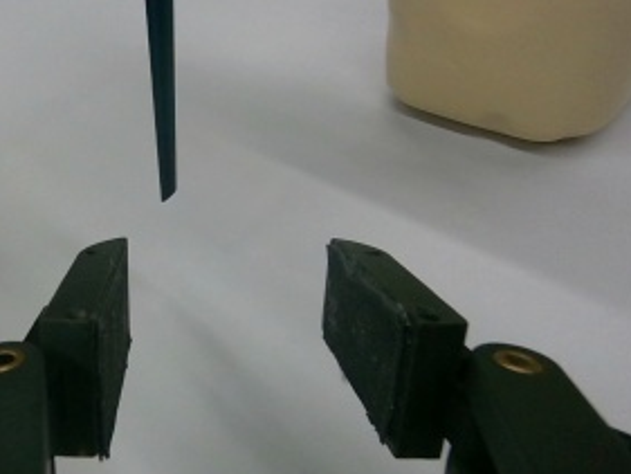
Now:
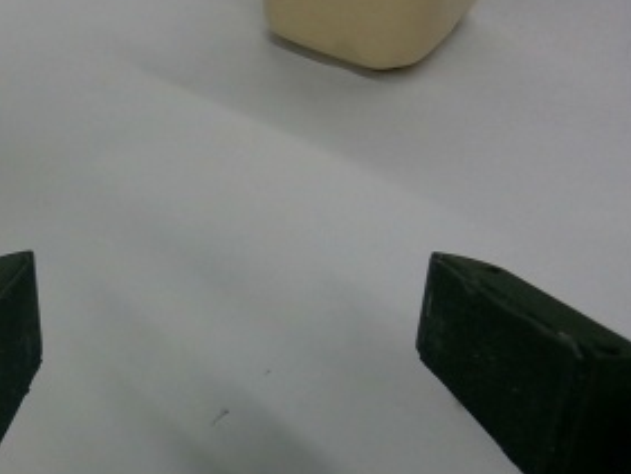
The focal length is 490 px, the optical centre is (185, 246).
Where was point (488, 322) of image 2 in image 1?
on the gripper
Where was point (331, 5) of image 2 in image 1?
[478, 75]
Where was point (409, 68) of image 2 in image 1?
[579, 139]
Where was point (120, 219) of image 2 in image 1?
[242, 334]
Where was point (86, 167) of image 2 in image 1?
[199, 268]
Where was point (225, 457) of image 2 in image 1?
out of view
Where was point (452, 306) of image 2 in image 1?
on the gripper
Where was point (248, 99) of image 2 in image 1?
[376, 182]
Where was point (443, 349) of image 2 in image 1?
on the gripper
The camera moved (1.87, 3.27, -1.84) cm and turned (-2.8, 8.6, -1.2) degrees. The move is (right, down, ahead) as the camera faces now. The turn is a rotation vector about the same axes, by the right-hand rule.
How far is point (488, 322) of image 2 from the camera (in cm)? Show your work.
Match in image 1: it moves with the camera, so can't triangulate
Depth by eye ~ 7.9 cm
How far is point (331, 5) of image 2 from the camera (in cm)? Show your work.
Match in image 1: (478, 75)
Lens distortion: small
Corrected for the turn = (478, 75) rotated by (2.8, -8.6, 1.2) degrees = (393, 67)
Disparity in x = 393 - 331 = 62 px
Pixels from centre = 393 - 185 = 208 px
Depth = (focal length * move right - pixels from centre * move ahead) / disparity = (490 * 1.87 - 208 * (-1.84)) / 62 = (916.3 - (-382.72)) / 62 = 1299.02 / 62 = 21.0 cm
